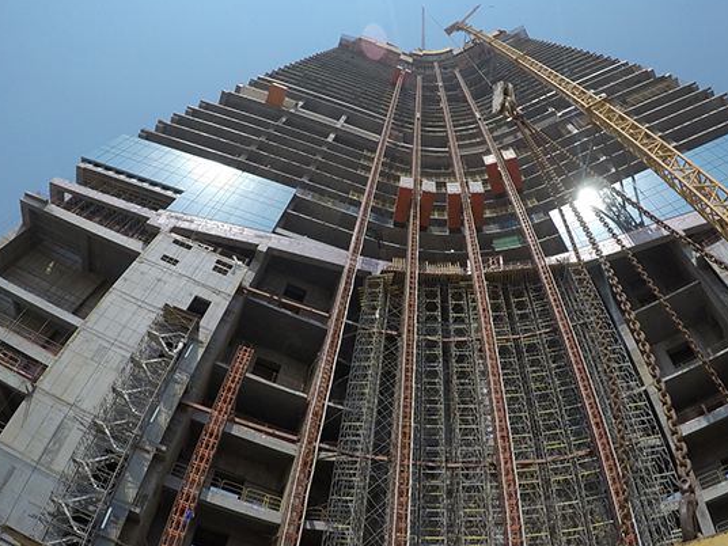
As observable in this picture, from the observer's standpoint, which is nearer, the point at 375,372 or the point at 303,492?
the point at 303,492

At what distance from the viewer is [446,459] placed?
29.7 metres

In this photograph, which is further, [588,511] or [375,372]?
[375,372]

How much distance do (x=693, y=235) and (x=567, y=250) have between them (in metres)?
7.96

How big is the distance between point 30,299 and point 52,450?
32.4 ft

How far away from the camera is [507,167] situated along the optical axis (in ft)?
164

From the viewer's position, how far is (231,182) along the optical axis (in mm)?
45277

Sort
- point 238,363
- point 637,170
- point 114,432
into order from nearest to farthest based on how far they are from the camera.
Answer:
point 114,432
point 238,363
point 637,170

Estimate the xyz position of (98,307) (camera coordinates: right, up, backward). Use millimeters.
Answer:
(-13572, -1772, -30628)

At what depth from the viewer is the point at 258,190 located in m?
44.7

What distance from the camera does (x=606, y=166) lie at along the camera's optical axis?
46.9m

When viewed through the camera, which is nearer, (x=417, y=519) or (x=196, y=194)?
(x=417, y=519)

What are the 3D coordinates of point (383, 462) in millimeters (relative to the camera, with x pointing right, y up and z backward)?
(1012, -9572, -29371)

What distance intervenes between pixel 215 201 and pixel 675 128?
37736 mm

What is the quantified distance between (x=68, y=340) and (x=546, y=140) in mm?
41919

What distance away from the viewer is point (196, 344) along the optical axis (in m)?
30.4

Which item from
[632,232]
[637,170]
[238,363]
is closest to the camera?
[238,363]

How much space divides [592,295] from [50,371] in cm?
2789

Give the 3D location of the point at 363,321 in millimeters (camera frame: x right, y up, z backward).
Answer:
(-20, -3008, -36400)

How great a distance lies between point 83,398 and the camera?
1041 inches

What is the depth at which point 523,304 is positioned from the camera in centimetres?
3953

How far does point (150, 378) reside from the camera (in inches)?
1087

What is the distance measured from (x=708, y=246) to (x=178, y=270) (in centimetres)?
3160
